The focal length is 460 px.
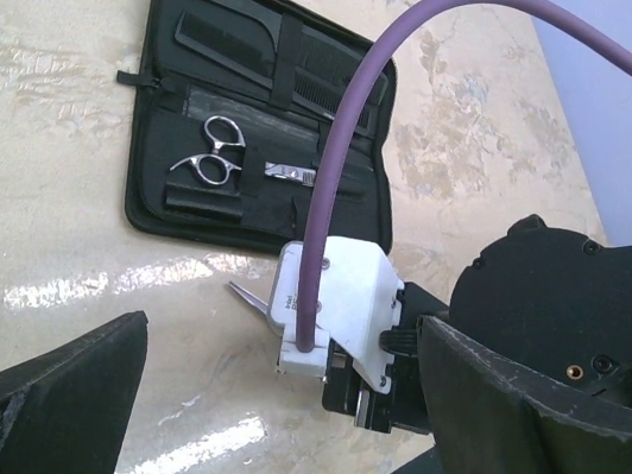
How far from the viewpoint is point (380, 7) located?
0.507 m

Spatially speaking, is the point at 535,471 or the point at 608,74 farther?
the point at 608,74

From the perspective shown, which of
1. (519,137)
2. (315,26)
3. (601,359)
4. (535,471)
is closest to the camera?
(535,471)

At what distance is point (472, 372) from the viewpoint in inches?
3.88

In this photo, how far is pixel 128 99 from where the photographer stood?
0.314 meters

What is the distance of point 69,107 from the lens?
0.953 ft

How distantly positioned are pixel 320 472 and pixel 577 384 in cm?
24.0

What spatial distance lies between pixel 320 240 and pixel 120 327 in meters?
0.067

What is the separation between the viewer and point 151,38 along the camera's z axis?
1.055ft

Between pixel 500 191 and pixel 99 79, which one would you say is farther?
pixel 500 191

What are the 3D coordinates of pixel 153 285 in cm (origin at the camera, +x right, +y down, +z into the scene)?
(-10.4, 3.1, 29.2)

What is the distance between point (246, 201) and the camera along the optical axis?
33.4 cm

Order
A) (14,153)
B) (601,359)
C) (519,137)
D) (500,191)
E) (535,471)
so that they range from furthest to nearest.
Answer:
(519,137), (500,191), (14,153), (601,359), (535,471)

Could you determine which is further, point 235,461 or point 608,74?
point 608,74

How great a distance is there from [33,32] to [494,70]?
0.534 m

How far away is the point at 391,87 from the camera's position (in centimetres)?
43.2

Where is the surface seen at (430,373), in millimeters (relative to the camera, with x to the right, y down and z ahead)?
(32, 38, 129)

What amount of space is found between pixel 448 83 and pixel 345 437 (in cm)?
40.8

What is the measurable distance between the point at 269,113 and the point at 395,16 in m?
0.245

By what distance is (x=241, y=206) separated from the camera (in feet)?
1.076

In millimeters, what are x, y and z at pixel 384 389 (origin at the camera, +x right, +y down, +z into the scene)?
(33, 74, 224)

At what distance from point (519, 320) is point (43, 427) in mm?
133

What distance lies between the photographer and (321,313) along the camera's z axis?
193mm
